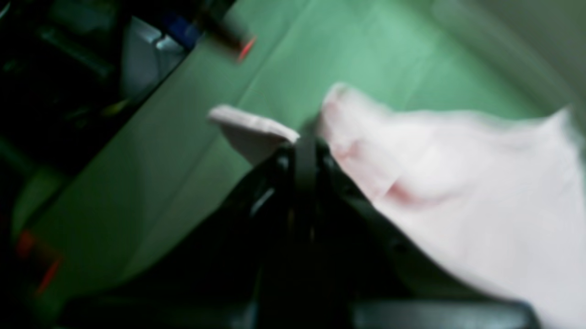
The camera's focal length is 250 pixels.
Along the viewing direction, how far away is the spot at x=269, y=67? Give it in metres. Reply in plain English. The spot at x=269, y=67 appears at a camera distance of 0.391 metres.
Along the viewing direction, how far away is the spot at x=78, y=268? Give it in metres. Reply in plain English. The spot at x=78, y=268 appears at a camera distance of 0.262 metres.
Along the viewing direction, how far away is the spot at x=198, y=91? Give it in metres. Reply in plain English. The spot at x=198, y=91 appears at a camera distance of 0.353 metres.
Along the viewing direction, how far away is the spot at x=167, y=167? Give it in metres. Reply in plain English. The spot at x=167, y=167 appears at a camera distance of 0.315 metres.
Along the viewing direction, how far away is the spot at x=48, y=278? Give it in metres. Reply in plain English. The spot at x=48, y=278 appears at a camera distance of 0.252 metres.
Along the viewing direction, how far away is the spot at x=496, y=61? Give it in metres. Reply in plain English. The spot at x=496, y=61 appears at a camera distance of 0.535 metres.
